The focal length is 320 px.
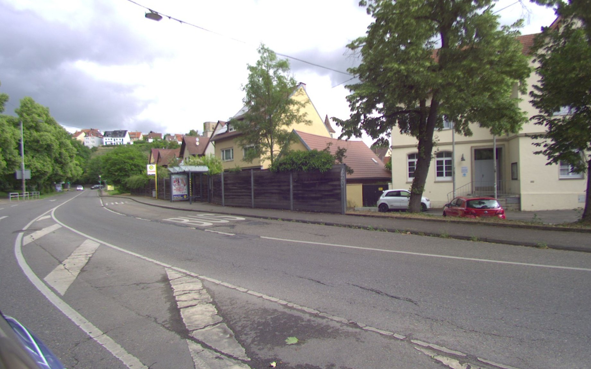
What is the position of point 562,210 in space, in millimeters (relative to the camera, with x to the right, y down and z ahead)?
(15512, 1478, 18977)

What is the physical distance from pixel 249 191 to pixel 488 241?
40.3ft

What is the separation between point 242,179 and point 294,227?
25.5ft

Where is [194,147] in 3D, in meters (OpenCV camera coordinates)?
(-18.15, -6.40, 56.91)

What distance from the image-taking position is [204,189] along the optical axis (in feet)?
80.7

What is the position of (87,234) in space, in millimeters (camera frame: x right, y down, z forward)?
(-6881, 1619, 10449)

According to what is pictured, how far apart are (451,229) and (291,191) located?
799cm

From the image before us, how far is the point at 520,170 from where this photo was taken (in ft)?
66.0

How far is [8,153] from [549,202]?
49.3 m

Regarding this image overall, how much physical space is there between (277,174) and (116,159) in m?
39.9

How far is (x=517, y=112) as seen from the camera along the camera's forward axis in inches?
493

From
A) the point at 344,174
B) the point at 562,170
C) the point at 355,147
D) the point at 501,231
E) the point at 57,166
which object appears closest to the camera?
the point at 501,231

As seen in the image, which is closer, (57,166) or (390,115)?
(390,115)

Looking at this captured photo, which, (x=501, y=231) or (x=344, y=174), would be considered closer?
(x=501, y=231)

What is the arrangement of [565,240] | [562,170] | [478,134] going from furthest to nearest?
1. [478,134]
2. [562,170]
3. [565,240]

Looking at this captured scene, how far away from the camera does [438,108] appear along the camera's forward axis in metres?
13.3

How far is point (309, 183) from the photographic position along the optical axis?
14.5m

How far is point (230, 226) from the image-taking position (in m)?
12.1

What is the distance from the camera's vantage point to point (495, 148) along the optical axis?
2327cm

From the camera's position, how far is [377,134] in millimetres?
14756

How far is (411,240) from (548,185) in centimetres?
1651

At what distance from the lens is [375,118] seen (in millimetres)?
15576

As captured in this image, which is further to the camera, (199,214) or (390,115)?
(199,214)
